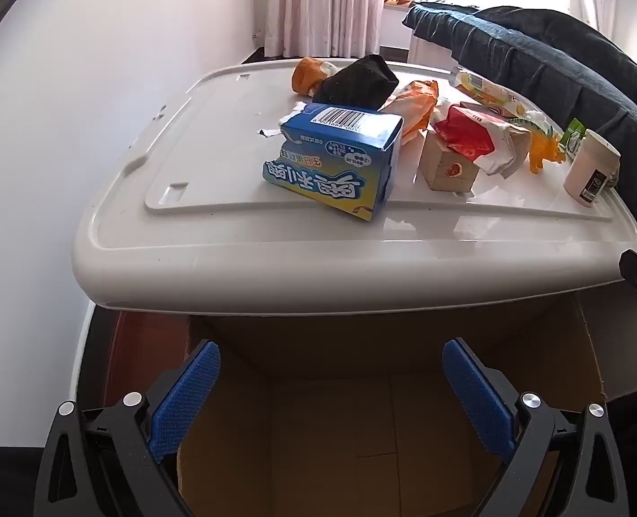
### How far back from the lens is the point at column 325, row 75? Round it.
roughly 27 cm

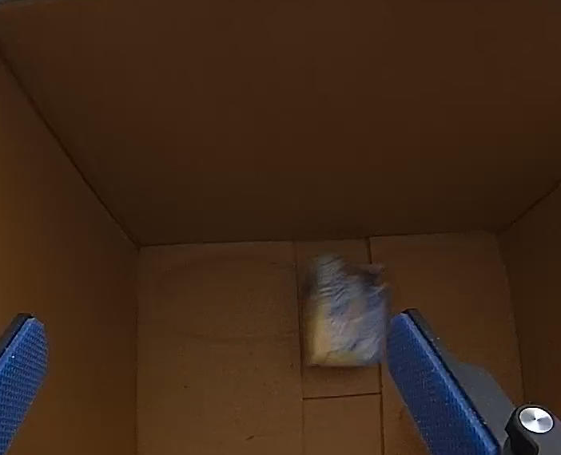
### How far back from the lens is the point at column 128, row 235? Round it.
roughly 39 cm

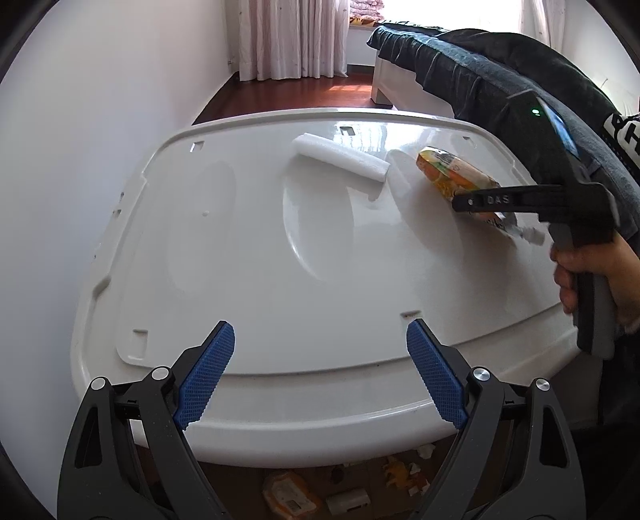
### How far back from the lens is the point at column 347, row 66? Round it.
roughly 150 cm

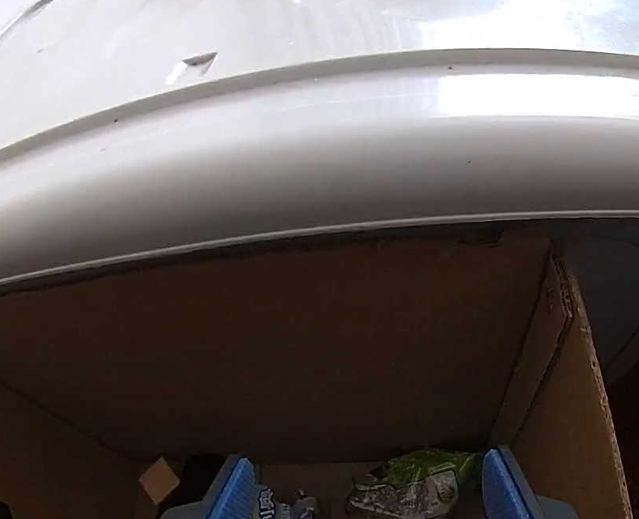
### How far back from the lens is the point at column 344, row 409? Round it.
roughly 30 cm

